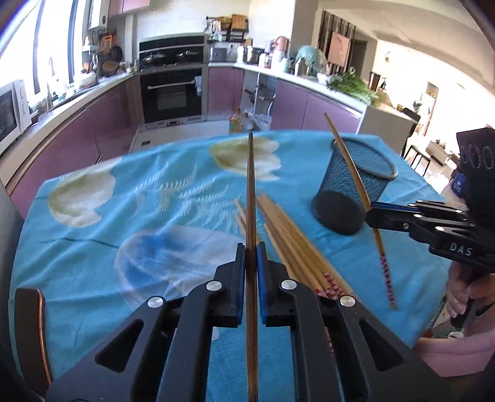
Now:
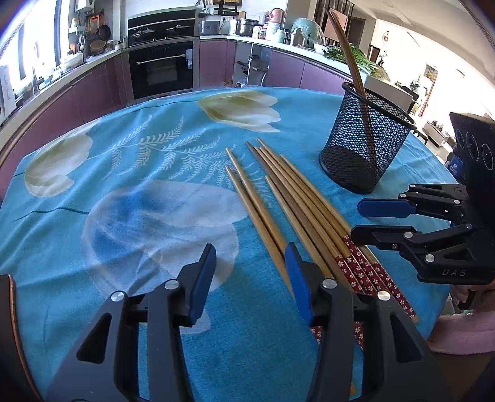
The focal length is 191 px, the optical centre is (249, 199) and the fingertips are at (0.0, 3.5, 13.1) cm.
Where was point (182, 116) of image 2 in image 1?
[195, 163]
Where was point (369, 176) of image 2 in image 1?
[355, 218]
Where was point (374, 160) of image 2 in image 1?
[360, 204]
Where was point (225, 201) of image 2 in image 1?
[231, 245]
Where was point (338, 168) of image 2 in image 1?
[327, 213]
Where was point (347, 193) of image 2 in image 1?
[333, 235]
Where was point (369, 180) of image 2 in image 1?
[354, 222]
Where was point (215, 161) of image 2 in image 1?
[224, 209]
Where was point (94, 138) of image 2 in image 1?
[117, 178]
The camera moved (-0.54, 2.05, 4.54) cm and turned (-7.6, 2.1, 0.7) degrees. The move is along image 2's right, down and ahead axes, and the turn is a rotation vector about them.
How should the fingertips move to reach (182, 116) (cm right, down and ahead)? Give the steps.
In image 1: (195, 163)
Lens distortion: too large to triangulate
Estimated depth ≈ 22.8 cm
Right of the camera ≈ -9.0 cm
Down from the camera ≈ -11.2 cm
From the fingertips = (right, down, depth) − fingertips = (-9.0, -11.2, 22.8) − (0.0, 3.5, 13.1) = (-9.0, -14.7, 9.7) cm
Would the fingertips close on that exact spot? no
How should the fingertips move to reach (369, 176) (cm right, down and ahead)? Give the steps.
In image 1: (355, 218)
Lens distortion: too large to triangulate
Estimated depth ≈ 16.9 cm
Right of the camera ≈ 12.4 cm
Down from the camera ≈ -2.4 cm
From the fingertips = (right, down, depth) − fingertips = (12.4, -2.4, 16.9) − (0.0, 3.5, 13.1) = (12.4, -5.9, 3.8) cm
Would the fingertips close on that exact spot? no
